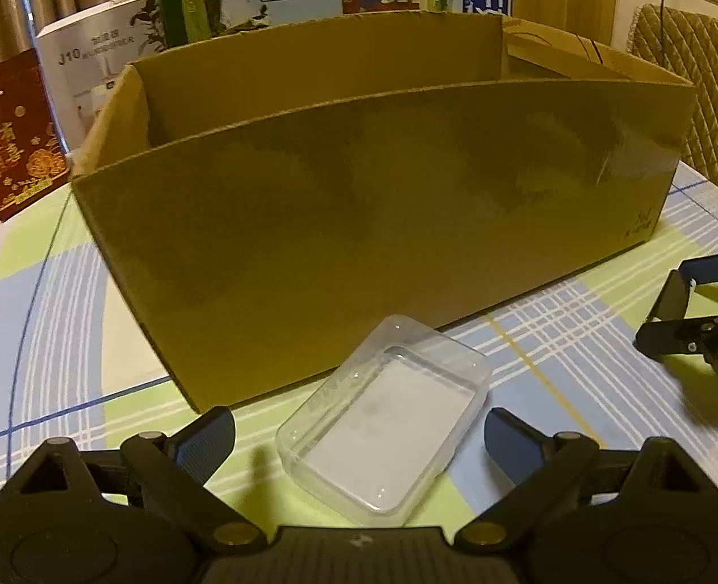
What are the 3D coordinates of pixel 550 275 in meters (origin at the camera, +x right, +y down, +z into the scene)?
(0.114, -0.011, 0.234)

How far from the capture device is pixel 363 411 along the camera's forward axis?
0.623ft

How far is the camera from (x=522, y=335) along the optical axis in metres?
0.219

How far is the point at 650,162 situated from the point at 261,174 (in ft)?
0.756

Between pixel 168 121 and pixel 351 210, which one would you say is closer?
pixel 351 210

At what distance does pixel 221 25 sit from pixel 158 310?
1.238ft

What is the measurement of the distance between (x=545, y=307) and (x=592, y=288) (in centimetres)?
4.2

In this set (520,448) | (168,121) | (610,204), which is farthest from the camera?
(168,121)

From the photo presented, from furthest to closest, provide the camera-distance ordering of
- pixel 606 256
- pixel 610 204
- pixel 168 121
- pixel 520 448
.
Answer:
1. pixel 168 121
2. pixel 606 256
3. pixel 610 204
4. pixel 520 448

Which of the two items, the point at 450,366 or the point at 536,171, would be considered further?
the point at 450,366

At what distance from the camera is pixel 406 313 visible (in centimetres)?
19.8

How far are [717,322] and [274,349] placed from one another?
212mm

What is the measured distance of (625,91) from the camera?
0.159 metres

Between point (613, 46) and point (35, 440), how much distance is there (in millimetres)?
1217

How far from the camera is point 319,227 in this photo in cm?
14.5

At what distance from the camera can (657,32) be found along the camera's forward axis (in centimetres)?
59.9

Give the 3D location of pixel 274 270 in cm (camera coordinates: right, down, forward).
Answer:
(-3.0, -0.8, 14.9)

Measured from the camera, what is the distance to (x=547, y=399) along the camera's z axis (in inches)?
7.39

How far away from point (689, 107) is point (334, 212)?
9.58 inches

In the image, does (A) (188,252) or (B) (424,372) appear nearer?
(A) (188,252)

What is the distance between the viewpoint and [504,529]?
5.9 cm

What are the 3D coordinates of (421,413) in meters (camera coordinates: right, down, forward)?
(0.029, 0.056, 0.188)

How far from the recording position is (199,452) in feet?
0.359
